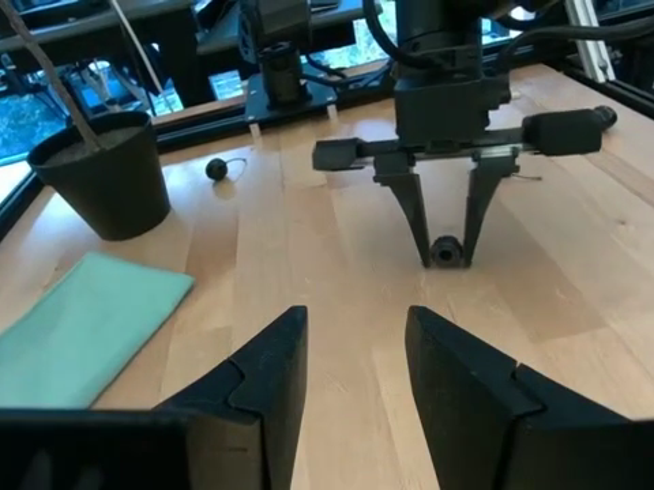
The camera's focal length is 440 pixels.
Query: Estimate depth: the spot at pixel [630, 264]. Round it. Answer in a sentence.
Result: Along the camera's viewing axis, the spot at pixel [630, 264] is 12 inches out.
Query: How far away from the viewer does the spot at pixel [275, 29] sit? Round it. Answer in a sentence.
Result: The camera sees the spot at pixel [275, 29] at a depth of 21 inches.
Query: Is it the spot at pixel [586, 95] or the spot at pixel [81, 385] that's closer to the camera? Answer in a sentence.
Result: Weighing the spot at pixel [586, 95] against the spot at pixel [81, 385] for camera distance, the nearer is the spot at pixel [81, 385].
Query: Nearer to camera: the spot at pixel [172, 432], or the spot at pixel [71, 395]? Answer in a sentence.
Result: Checking the spot at pixel [172, 432] against the spot at pixel [71, 395], the one with less depth is the spot at pixel [172, 432].
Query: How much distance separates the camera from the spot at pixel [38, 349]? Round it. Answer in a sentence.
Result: The estimated depth of the spot at pixel [38, 349] from the camera is 13 inches.
